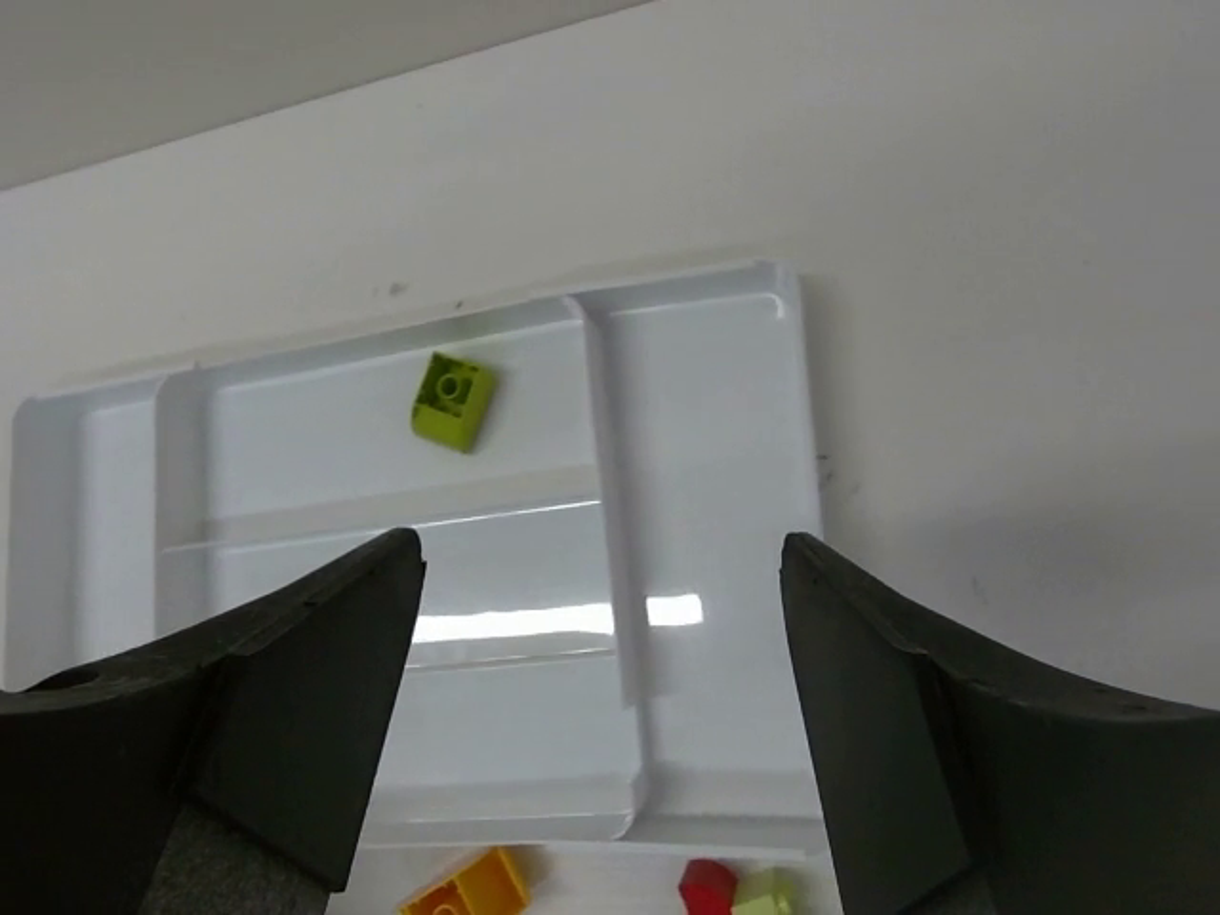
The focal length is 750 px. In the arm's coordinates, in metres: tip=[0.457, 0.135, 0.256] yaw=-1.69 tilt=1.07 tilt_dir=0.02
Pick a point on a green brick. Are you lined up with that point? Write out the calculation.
Green brick: at (454, 389)
Spot straight below the gripper: (739, 575)
Error right in the image ≈ -0.152 m
Error up in the image ≈ 0.102 m
Image right, in the arm's axes = (cos(yaw), sin(yaw)) = (cos(-1.69), sin(-1.69)) = (-0.119, -0.993)
Image up, in the arm's axes = (-sin(yaw), cos(yaw)) = (0.993, -0.119)
Move = error right × image right + error up × image up = -0.152 × (-0.119, -0.993) + 0.102 × (0.993, -0.119) = (0.119, 0.139) m
Goal = tip + move = (0.457, 0.135) + (0.119, 0.139) = (0.576, 0.274) m
Distance to move = √(0.119² + 0.139²) = 0.183 m
Lined up (within 0.02 m)? 0.183 ≥ 0.02, so no
